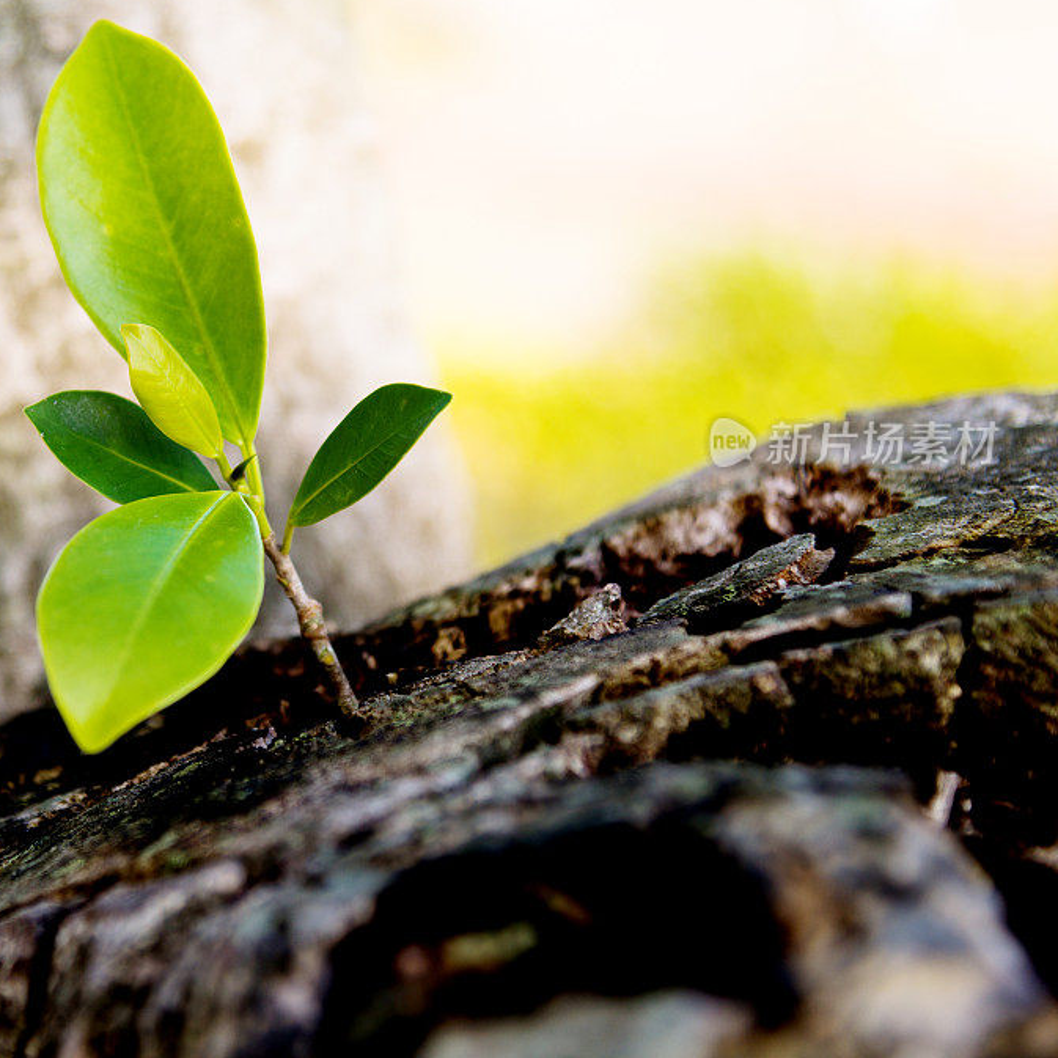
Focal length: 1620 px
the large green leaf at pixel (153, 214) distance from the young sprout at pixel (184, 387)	3 cm
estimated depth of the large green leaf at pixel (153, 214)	25 cm
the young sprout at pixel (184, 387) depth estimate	24 cm
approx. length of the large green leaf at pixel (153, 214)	7 cm
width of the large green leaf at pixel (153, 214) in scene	3 cm
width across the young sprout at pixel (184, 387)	6 cm
